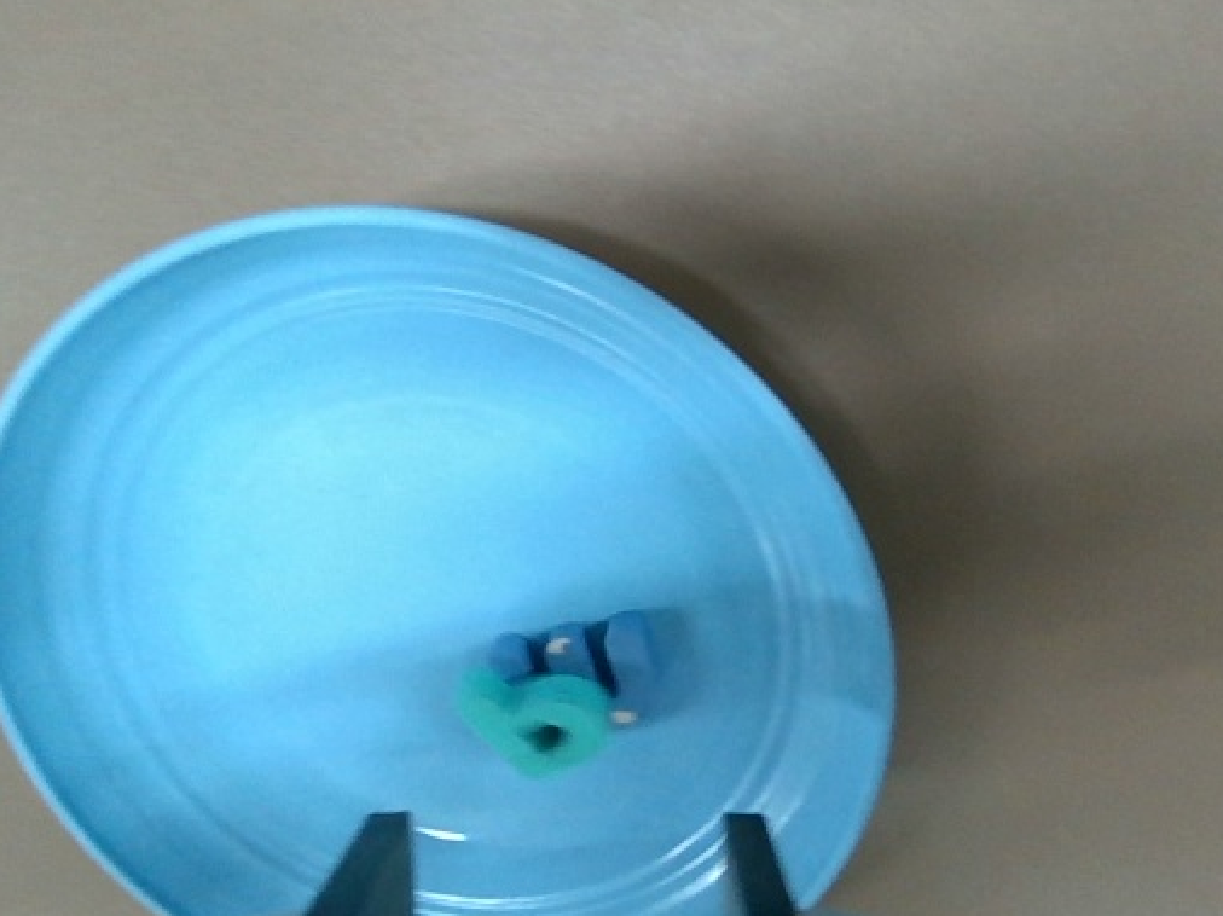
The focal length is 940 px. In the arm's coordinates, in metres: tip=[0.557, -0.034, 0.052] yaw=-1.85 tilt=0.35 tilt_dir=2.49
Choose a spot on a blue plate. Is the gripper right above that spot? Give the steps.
Blue plate: pixel (206, 520)
Where the gripper would land: (595, 738)
Offset right in the image: about -0.088 m
Offset up in the image: about 0.040 m
Image right, in the arm's axes = (cos(yaw), sin(yaw)) = (cos(-1.85), sin(-1.85)) = (-0.276, -0.961)
Image up, in the arm's axes = (-sin(yaw), cos(yaw)) = (0.961, -0.276)
Move = offset right * image right + offset up * image up = -0.088 * (-0.276, -0.961) + 0.040 * (0.961, -0.276) = (0.063, 0.074) m
New position = tip + move = (0.557, -0.034) + (0.063, 0.074) = (0.620, 0.040) m
Distance to move = sqrt(0.063^2 + 0.074^2) = 0.097 m
Lined up (within 0.02 m)? 0.097 >= 0.02, so no
